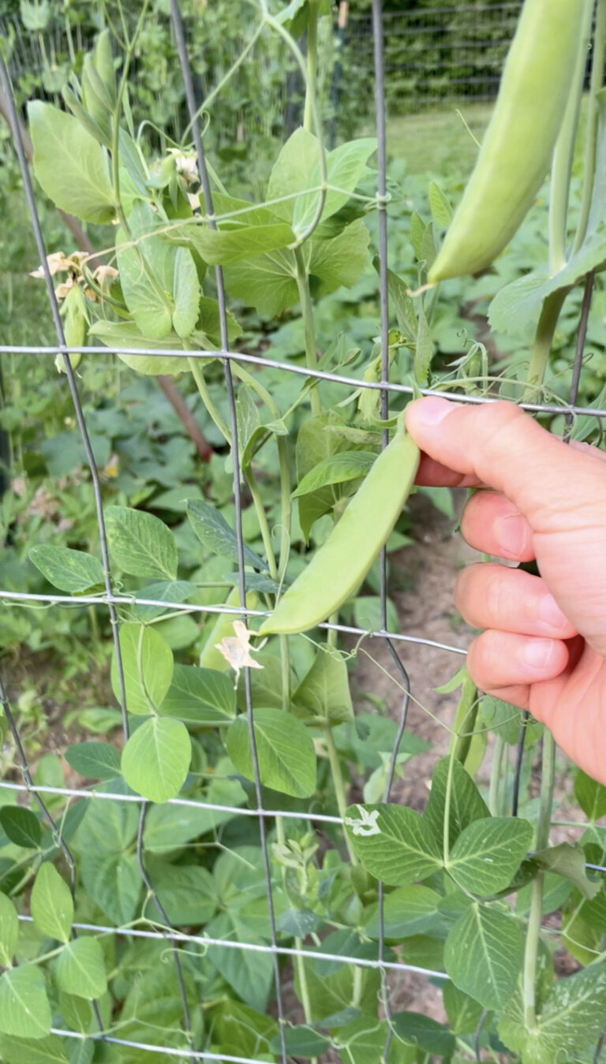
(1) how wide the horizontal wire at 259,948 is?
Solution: about 0.003 m
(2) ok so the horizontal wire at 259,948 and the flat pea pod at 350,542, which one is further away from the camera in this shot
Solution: the horizontal wire
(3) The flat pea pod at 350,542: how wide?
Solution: about 0.016 m
